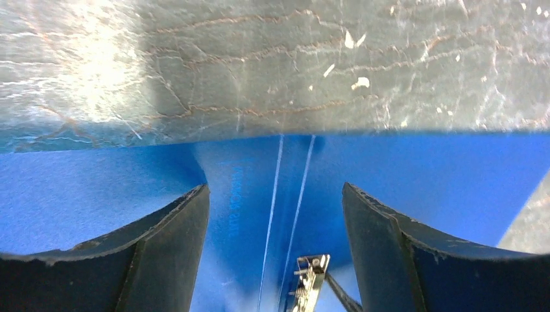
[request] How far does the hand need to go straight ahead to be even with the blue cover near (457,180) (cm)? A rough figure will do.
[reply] 5cm
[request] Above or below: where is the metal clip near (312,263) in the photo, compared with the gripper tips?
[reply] Below
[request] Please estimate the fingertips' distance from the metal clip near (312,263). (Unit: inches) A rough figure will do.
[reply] 4in
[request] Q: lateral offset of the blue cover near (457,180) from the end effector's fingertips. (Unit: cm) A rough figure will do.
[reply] Right 15cm
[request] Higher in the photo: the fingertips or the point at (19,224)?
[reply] The fingertips
